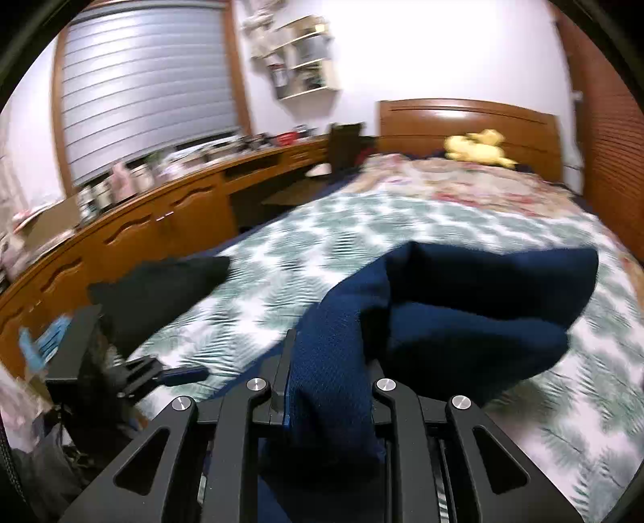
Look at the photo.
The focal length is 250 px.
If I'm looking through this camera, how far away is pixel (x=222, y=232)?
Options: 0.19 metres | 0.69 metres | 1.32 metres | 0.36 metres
1.32 metres
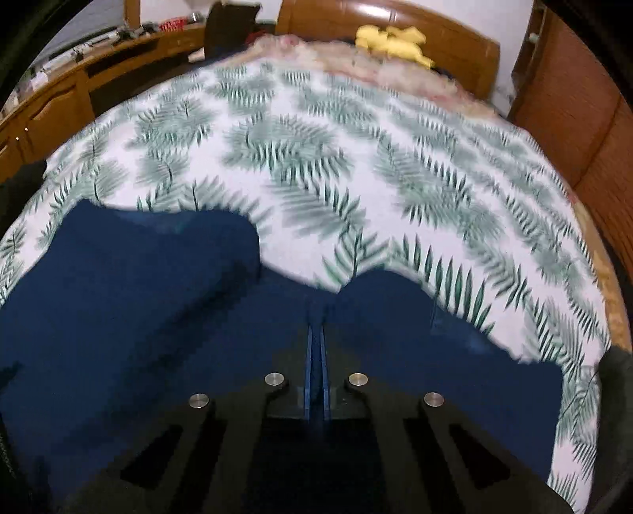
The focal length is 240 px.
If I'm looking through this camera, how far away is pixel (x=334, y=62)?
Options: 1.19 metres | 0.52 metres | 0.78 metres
0.78 metres
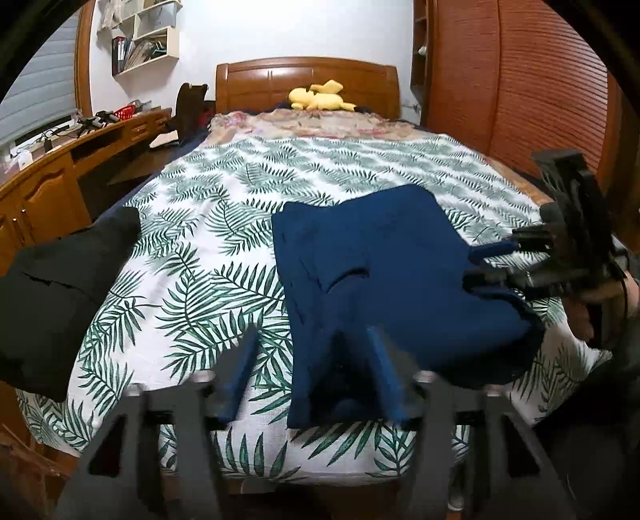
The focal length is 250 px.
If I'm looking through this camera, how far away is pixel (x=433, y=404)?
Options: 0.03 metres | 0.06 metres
0.06 metres
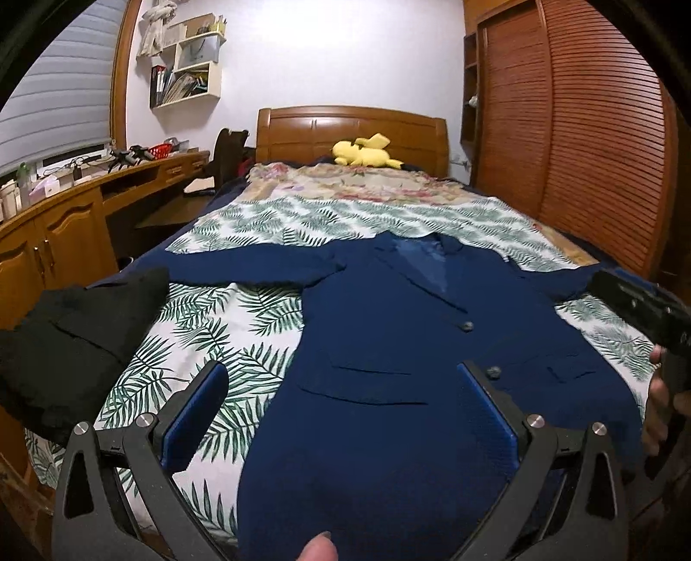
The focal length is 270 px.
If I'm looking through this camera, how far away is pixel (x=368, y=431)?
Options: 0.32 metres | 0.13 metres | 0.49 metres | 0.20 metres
0.20 metres
